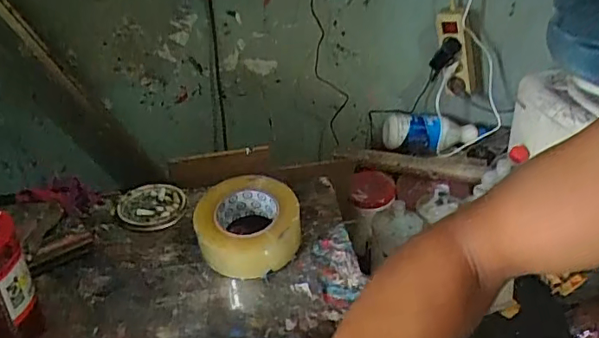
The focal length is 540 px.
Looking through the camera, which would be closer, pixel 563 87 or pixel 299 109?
pixel 563 87

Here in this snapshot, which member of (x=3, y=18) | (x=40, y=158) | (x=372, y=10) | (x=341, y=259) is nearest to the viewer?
(x=341, y=259)

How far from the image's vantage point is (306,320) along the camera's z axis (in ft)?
1.973

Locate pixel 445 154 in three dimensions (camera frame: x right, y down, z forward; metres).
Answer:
(0.307, -0.030, 1.133)

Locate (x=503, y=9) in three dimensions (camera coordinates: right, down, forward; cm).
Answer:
(39.9, -31.3, 105.3)

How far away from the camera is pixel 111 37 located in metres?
1.019

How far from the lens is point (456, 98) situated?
1.100 metres

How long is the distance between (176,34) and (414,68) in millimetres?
539

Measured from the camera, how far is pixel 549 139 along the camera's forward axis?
0.942m

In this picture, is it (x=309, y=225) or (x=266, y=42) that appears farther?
(x=266, y=42)

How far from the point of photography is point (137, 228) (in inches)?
30.13

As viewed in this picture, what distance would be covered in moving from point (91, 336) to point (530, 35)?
964 mm

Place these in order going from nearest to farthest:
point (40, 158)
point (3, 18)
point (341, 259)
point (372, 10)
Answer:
point (341, 259) < point (3, 18) < point (372, 10) < point (40, 158)

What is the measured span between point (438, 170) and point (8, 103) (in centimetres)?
84.9

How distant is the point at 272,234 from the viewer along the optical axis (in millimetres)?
655

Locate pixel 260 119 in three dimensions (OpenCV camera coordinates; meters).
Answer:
(-0.085, -0.109, 1.181)

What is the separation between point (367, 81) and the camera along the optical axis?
1147mm

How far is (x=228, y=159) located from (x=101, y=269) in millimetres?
278

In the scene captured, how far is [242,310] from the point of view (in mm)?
624

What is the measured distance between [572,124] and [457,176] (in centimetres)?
23.0

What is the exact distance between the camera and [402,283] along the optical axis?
14.81 inches

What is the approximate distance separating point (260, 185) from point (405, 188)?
1.357 feet

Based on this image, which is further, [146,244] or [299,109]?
[299,109]
